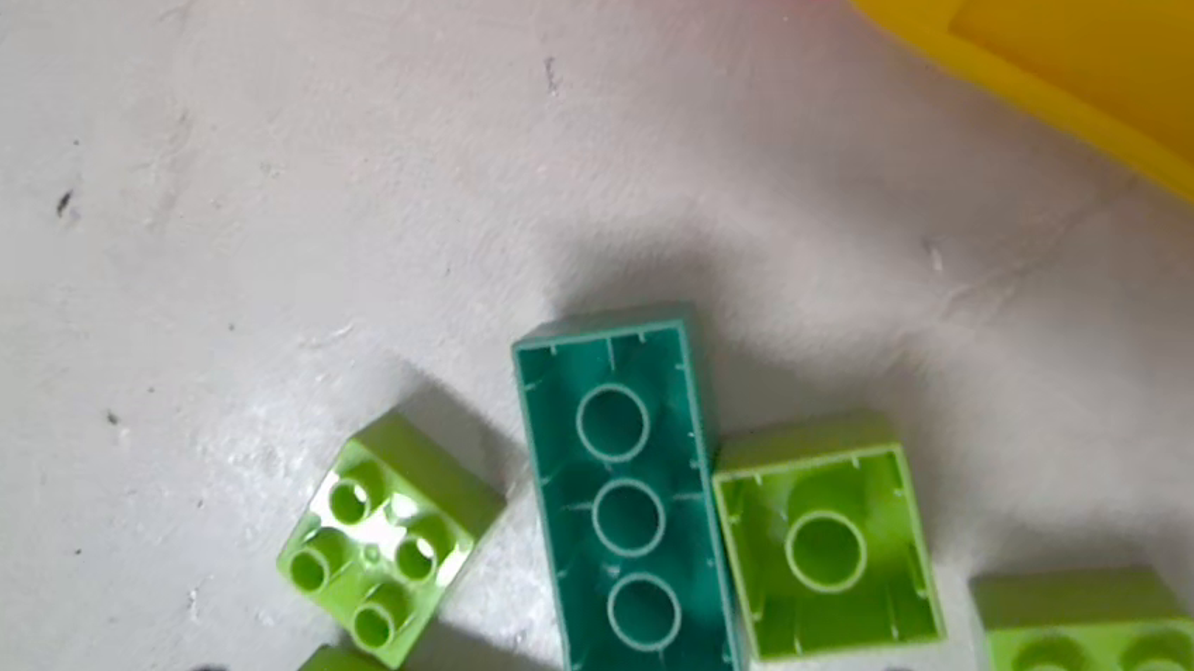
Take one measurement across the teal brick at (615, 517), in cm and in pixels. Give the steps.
True size ~ 3.1 cm
Opposite edges: (544, 529), (712, 501)
Size in the image = sqrt((712 - 544)**2 + (529 - 501)**2) = 170 px
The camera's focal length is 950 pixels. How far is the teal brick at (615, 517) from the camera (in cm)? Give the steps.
Distance = focal length * true size / size in the image = 950 * 3.1 / 170 = 17.3 cm
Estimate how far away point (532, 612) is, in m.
0.198
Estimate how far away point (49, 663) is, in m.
0.230
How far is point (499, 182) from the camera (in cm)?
19.3
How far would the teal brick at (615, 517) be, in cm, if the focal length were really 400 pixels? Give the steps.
Distance = focal length * true size / size in the image = 400 * 3.1 / 170 = 7.3 cm
